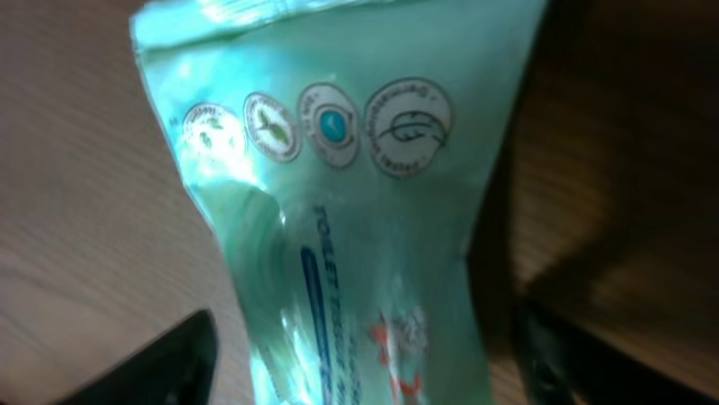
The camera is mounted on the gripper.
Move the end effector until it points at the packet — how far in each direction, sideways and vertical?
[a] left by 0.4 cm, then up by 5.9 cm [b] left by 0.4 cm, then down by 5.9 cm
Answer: [a]
